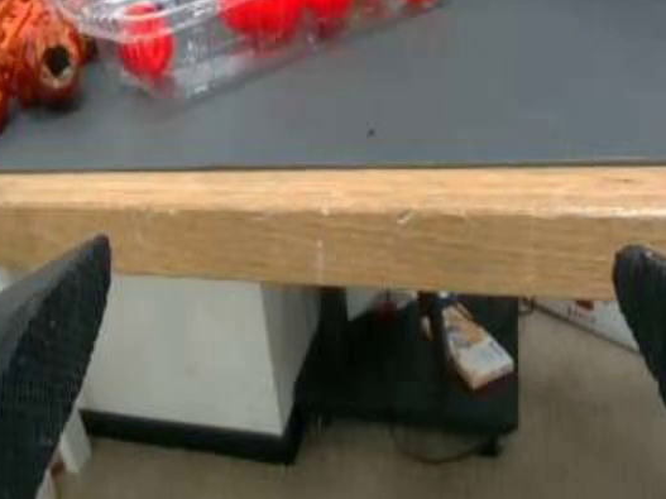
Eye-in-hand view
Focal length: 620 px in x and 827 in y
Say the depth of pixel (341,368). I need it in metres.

1.303 m

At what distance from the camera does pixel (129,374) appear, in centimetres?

126.9 cm

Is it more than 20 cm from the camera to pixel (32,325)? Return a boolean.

false

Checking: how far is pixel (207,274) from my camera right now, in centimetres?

21.1 cm

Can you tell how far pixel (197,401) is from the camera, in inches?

48.2 in

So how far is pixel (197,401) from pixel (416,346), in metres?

0.464 m

